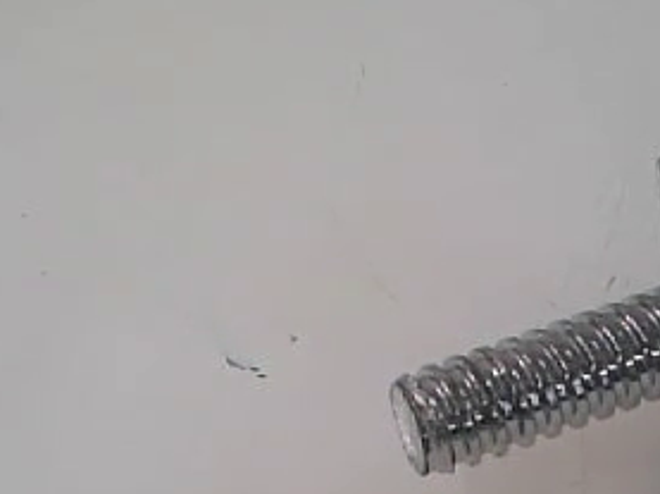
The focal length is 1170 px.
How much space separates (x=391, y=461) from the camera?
28.4 cm

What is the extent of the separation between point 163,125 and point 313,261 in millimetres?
96

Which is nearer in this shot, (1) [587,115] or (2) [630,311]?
(2) [630,311]

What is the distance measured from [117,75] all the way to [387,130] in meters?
0.109

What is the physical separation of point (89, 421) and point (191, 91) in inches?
6.43

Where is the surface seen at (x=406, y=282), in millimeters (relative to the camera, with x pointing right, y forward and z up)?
(22, 336, -10)

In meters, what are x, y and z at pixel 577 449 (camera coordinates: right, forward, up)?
(0.061, 0.283, -0.049)

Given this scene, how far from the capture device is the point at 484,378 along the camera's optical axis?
0.233 metres

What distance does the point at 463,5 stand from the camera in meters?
0.469

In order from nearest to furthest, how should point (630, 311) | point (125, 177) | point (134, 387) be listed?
point (630, 311) → point (134, 387) → point (125, 177)

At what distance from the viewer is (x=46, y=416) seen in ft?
0.994

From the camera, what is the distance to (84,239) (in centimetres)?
36.2

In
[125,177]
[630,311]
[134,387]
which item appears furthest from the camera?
[125,177]

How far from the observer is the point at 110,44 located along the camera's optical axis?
0.462 meters

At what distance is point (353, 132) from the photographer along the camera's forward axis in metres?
0.402

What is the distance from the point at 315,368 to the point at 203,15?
0.213 m

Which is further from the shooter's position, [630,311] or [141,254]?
[141,254]

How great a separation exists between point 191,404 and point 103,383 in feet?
0.086

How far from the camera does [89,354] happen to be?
1.053 ft

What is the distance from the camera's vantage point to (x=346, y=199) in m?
0.371

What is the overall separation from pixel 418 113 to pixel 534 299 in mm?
105

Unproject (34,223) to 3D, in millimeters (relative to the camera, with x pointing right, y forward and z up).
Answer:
(-92, 371, 7)
